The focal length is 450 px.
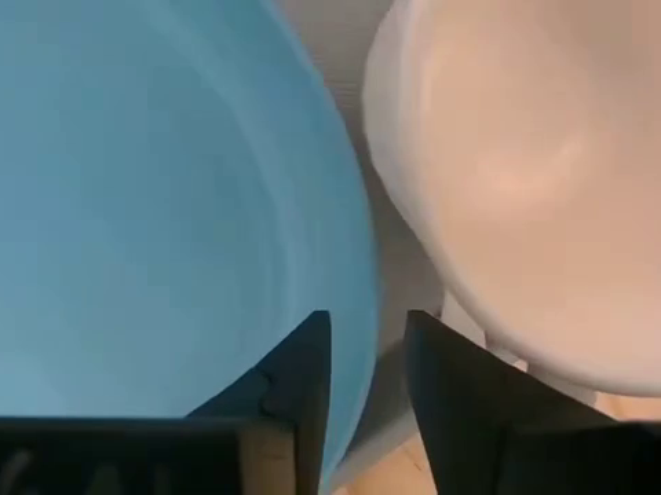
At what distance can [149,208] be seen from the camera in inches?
5.61

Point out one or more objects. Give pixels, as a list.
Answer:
- white cup (558, 179)

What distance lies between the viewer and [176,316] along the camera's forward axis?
15.1cm

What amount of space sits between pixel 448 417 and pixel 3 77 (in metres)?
0.150

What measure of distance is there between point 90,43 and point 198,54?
31mm

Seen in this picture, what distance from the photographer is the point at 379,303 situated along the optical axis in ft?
0.501

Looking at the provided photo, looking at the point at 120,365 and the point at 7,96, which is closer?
the point at 7,96

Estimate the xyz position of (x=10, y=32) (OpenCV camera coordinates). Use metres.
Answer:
(-0.091, -0.061, 0.124)

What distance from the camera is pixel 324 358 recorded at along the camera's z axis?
0.082 m

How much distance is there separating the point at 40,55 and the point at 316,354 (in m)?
0.121

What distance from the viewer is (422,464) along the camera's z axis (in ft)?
0.572

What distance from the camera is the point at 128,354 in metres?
0.153

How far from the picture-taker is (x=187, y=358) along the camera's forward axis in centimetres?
15.5

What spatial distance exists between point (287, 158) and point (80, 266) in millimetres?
78

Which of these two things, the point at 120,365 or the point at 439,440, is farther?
the point at 120,365

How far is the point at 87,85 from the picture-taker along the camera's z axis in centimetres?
13.1

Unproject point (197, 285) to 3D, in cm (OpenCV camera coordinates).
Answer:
(-4.5, 1.3, 14.9)

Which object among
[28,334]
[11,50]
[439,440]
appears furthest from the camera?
[28,334]
